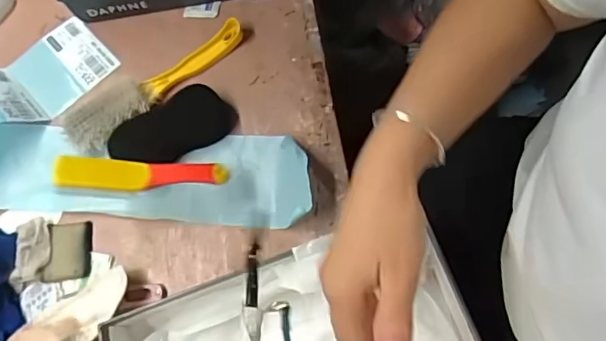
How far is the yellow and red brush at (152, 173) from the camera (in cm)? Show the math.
Edge pixels: (54, 171), (228, 180)
Physical span parallel to the image plane ≈ 16.7 cm
Span in pixels = √((228 - 54)² + (180 - 171)²) = 174 px
Focal length ≈ 530 px
Distance = focal length · physical span / span in pixels = 530 · 16.7 / 174 = 50.9 cm
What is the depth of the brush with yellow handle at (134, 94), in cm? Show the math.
Edge pixels: (71, 143), (237, 18)
Physical span parallel to the image plane ≈ 24.0 cm
Span in pixels = √((237 - 71)² + (143 - 18)²) = 208 px
Distance = focal length · physical span / span in pixels = 530 · 24.0 / 208 = 61.2 cm
